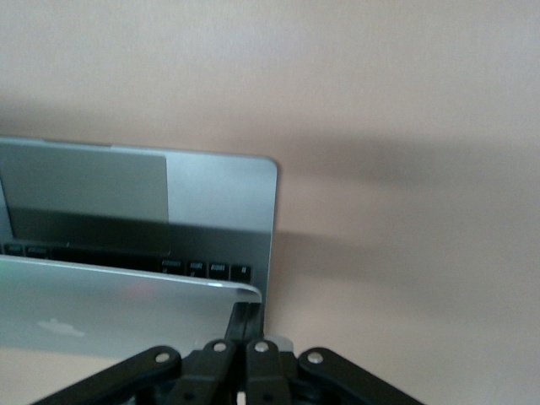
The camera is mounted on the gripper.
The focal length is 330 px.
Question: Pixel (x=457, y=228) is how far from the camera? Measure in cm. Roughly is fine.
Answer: Depth: 26 cm.

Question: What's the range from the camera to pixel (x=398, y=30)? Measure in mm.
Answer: Around 217 mm.

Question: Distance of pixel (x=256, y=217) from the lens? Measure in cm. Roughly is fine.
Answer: It's about 26 cm away.

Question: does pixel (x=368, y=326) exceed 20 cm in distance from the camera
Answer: Yes

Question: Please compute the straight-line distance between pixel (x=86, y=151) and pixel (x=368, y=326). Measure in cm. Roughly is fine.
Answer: 28 cm

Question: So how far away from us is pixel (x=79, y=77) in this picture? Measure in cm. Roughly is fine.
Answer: Roughly 24 cm.

